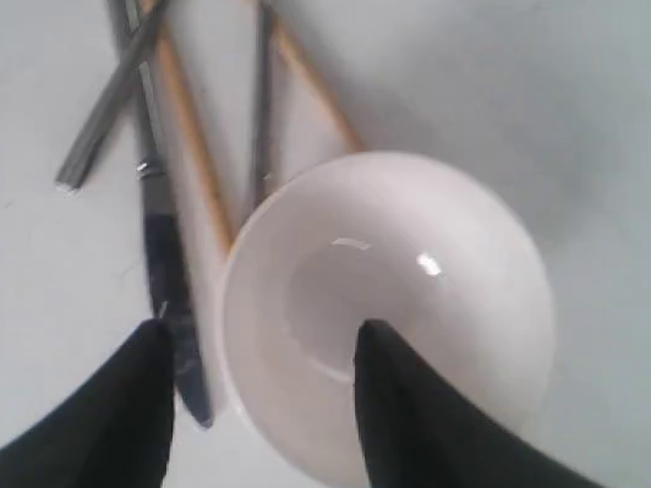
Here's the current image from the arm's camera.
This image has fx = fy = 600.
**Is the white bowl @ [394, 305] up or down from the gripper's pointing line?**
In the end effector's frame, pointing straight at the white bowl @ [394, 305] requires the gripper to move down.

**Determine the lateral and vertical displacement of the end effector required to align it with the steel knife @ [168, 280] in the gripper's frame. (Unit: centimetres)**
The gripper should go 3.5 cm left and 3.4 cm down.

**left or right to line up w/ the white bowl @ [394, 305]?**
That's right.

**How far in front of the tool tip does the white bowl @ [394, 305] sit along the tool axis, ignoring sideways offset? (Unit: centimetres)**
10.1 cm along the approach axis.

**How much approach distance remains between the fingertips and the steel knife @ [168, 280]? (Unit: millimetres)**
That'd be 98 mm.

